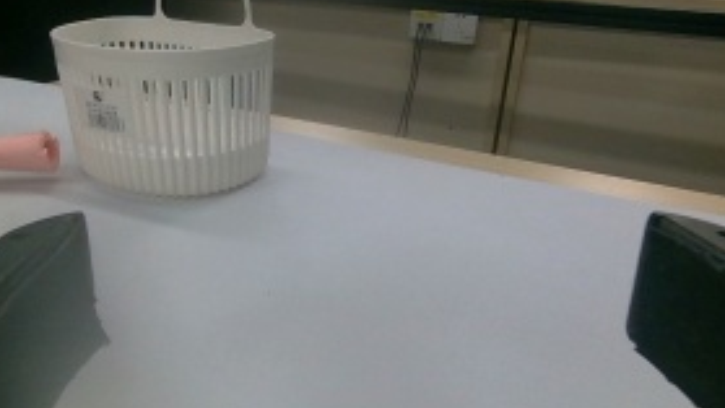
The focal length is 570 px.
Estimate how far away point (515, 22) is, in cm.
140.9
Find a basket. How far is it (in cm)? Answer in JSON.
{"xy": [165, 79], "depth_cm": 34.1}
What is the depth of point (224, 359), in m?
0.24
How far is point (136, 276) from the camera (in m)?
0.30
